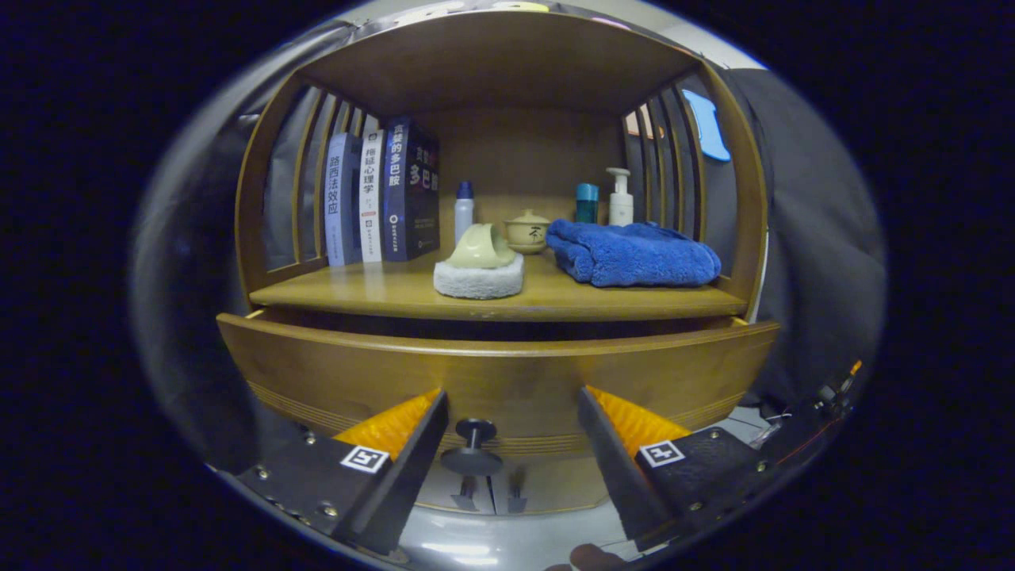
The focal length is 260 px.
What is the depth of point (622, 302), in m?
0.191
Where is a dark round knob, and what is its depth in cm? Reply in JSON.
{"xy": [466, 461], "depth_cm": 10.3}
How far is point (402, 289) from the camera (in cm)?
22.0
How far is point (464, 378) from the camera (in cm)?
13.6
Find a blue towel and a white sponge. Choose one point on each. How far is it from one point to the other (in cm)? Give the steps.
Blue towel: at (636, 254), depth ≈ 21.3 cm
White sponge: at (460, 282), depth ≈ 19.6 cm
Offset in the image plane ≈ 15.4 cm
Depth offset = 21.3 - 19.6 = 1.7 cm
Total distance = √(offset in the image plane² + depth offset²) = √(15.4² + 1.7²) = 15.5 cm
